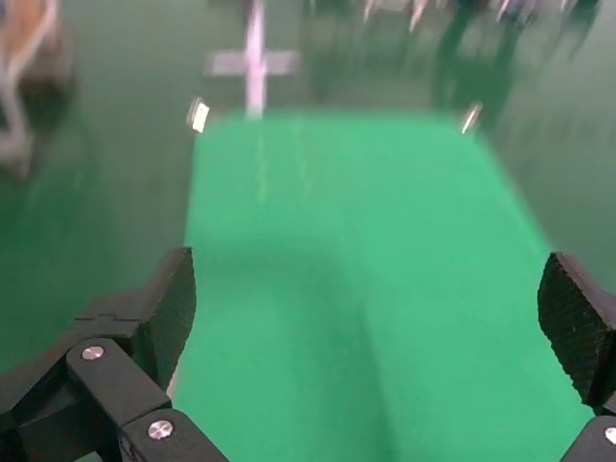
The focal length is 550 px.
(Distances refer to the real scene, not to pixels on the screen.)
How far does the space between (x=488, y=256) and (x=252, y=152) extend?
1.635ft

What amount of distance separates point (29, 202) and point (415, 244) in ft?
5.14

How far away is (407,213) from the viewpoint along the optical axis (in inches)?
35.90

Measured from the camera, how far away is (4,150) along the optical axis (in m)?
2.16

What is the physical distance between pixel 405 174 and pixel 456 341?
387mm

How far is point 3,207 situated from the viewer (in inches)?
75.14

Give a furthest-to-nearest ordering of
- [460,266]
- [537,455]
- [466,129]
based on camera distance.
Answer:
[466,129], [460,266], [537,455]

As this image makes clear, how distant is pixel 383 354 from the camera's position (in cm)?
69.2

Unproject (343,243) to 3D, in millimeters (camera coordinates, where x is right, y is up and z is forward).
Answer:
(57, -20, 860)

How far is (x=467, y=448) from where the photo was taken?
0.59 meters

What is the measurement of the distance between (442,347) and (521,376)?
0.332ft

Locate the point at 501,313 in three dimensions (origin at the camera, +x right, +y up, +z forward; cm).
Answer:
(26.5, -11.3, 73.3)

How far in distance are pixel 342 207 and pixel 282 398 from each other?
38.0 cm

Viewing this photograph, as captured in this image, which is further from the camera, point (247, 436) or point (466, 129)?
point (466, 129)

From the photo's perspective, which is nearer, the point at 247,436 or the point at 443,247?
the point at 247,436

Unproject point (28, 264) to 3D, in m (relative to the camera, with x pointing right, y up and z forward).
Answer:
(-0.846, -0.103, 1.693)

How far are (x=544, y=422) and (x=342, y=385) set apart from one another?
23.6 cm

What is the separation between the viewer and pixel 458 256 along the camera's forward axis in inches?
32.50

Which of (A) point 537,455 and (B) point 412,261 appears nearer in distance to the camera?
(A) point 537,455

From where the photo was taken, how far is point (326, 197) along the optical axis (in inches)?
37.57

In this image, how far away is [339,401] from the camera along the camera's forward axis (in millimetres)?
644

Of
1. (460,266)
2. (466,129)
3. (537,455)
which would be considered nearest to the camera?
(537,455)

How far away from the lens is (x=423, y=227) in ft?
2.90
